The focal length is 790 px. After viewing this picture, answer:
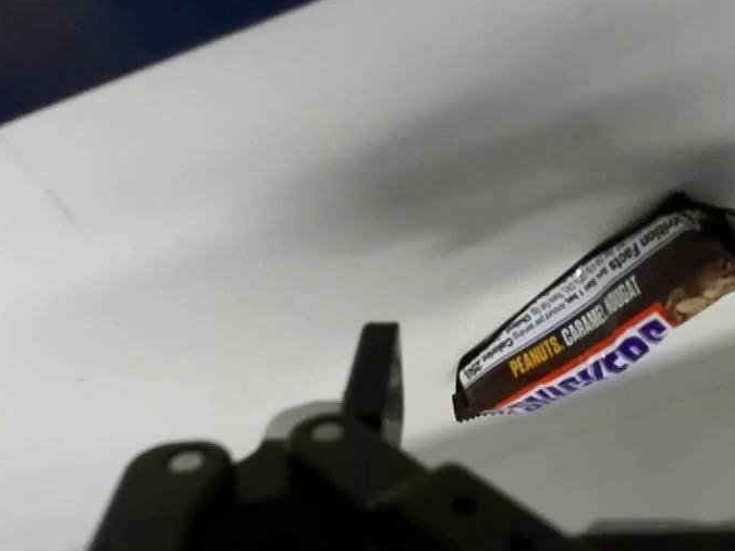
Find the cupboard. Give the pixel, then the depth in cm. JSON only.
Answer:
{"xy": [89, 333], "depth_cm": 20.7}

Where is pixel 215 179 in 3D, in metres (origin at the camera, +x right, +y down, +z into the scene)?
(-0.030, -0.019, 0.163)

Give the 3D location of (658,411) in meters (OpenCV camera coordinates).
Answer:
(0.149, 0.070, 0.393)

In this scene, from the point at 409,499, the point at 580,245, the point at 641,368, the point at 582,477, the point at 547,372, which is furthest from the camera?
the point at 582,477

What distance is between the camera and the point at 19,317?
19.5cm

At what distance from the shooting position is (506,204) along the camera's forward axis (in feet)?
0.628

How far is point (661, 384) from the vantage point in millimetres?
374

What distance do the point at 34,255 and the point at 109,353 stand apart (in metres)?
0.050

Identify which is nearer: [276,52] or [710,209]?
[276,52]

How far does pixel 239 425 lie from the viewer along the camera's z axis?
28.2cm

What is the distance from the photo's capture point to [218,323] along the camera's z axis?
0.215 m

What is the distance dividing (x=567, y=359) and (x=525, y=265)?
38mm

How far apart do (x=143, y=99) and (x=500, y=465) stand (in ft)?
1.034

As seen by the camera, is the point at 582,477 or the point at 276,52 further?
the point at 582,477

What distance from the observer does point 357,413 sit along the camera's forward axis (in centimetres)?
12.4

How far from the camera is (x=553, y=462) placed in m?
0.401

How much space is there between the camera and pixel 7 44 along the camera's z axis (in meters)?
0.147

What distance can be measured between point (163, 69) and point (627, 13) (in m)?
0.082

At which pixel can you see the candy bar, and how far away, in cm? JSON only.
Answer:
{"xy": [611, 322], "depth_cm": 22.4}
